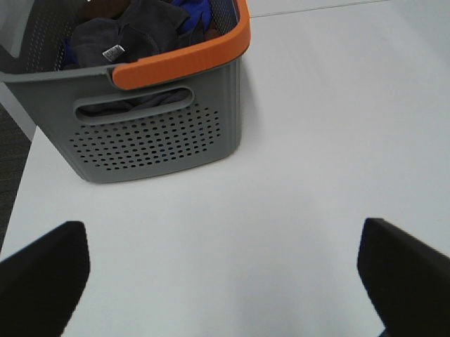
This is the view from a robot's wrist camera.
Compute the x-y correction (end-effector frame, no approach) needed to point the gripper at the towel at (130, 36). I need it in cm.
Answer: Left: 12.7 cm / up: 5.2 cm.
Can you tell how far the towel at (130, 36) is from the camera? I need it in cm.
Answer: 49.9 cm.
